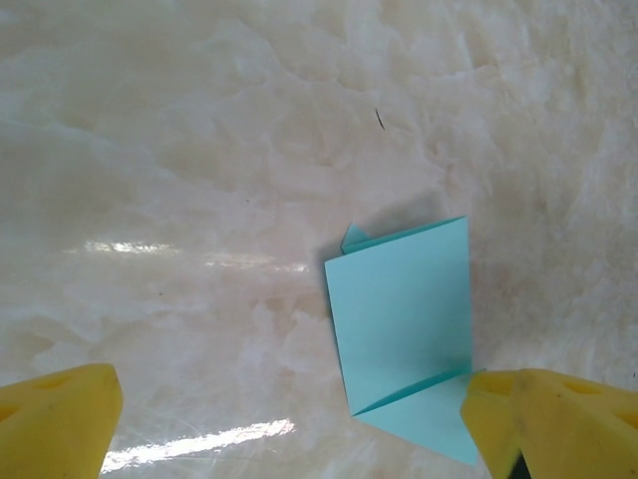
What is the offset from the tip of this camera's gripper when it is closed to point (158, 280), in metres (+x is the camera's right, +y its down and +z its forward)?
(-0.064, -0.019, 0.065)

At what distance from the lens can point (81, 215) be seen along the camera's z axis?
142 millimetres

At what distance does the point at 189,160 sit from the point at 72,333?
8.0 cm

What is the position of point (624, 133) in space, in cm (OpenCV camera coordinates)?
(35.0, -12.3, 43.6)

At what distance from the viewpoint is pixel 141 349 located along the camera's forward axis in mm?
156

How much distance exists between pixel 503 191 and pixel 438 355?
14.0 centimetres

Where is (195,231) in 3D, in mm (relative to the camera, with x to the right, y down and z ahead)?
(-49, -5, 166)

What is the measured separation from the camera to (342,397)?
21.7 centimetres

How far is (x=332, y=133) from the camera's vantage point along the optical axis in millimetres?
204

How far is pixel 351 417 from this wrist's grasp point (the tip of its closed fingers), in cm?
14.5

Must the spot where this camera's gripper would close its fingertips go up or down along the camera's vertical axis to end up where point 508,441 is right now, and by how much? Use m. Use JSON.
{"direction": "down", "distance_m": 0.050}

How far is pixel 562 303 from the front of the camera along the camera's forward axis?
36.6 cm

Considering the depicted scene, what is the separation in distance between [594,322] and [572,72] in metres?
0.255

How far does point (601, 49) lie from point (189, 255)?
1.494 ft

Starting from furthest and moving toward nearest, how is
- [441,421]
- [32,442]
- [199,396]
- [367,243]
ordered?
[441,421], [367,243], [199,396], [32,442]

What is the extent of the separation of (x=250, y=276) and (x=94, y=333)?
0.067 m

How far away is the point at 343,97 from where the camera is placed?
0.207 m

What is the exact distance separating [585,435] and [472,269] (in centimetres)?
22.1

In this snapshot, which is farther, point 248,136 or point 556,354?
point 556,354

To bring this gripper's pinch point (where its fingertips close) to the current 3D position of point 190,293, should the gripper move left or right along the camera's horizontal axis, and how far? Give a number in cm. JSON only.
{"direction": "left", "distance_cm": 5.3}

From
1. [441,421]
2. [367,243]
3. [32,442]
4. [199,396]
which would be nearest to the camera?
[32,442]

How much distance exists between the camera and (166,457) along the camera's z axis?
0.164 m

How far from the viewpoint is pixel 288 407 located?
0.648ft

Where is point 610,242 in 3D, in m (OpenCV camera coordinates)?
(0.329, 0.000, 0.428)

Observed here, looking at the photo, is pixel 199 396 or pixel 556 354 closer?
pixel 199 396

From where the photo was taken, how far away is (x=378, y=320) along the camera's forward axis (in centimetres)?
22.3

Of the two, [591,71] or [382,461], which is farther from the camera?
[591,71]
